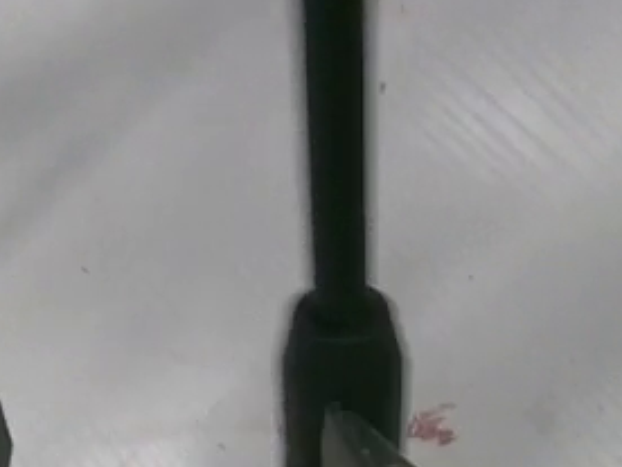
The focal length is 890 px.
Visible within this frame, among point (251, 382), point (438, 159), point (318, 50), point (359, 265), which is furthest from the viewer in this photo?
point (438, 159)

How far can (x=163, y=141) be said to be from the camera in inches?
12.53

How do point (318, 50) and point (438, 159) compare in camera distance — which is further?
point (438, 159)

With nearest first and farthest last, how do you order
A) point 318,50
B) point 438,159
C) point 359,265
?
point 318,50
point 359,265
point 438,159

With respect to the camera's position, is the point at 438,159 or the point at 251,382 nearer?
the point at 251,382

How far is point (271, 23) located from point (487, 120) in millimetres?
85

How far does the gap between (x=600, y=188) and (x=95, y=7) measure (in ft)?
0.63

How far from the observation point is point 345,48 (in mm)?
134

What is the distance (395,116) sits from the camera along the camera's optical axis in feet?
1.06

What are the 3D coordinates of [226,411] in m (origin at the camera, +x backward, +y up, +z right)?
(-0.296, -0.061, -0.029)

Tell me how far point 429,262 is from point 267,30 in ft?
0.34

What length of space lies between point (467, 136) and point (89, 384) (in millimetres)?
158

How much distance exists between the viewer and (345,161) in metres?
0.14

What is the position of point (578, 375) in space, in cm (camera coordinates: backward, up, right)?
(-30.3, -4.8, 8.8)

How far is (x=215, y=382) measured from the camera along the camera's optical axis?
0.980 ft

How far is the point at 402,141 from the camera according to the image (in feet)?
1.05

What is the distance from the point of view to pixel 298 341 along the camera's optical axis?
0.16 m

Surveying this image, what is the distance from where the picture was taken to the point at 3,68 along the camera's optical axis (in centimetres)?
32.3

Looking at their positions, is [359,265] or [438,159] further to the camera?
[438,159]

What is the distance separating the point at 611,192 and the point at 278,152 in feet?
0.38

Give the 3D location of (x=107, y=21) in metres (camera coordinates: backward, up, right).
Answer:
(-0.329, 0.078, -0.076)

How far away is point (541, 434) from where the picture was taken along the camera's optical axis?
0.979 feet
